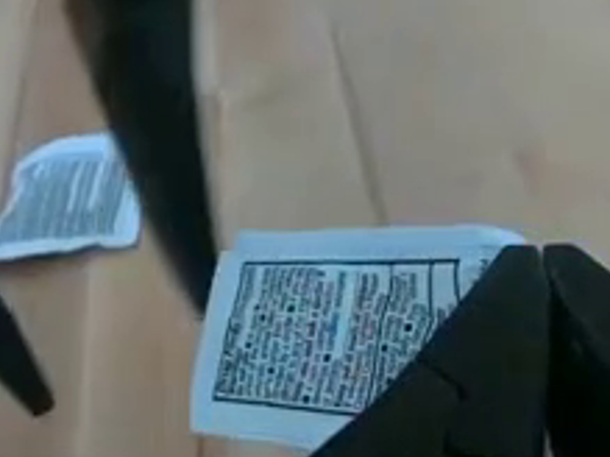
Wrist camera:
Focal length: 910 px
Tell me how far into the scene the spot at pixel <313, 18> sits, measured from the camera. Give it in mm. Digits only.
334

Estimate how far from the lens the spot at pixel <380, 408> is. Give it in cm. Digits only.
6.9

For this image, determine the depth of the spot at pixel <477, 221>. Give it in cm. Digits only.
24.6

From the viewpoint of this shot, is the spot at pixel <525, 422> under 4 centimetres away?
no

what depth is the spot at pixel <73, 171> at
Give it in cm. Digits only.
31.4

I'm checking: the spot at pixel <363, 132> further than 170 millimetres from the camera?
yes

